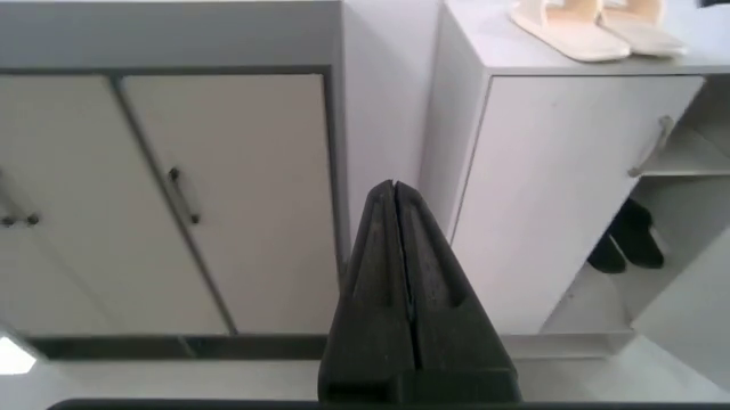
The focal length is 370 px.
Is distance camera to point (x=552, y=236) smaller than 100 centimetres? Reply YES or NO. YES
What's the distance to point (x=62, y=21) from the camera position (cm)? 57.8
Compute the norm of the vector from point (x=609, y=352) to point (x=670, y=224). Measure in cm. 38.4
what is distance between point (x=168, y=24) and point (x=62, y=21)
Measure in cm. 17.4
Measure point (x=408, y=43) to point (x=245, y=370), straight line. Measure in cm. 88.0
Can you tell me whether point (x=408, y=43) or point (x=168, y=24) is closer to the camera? point (x=168, y=24)
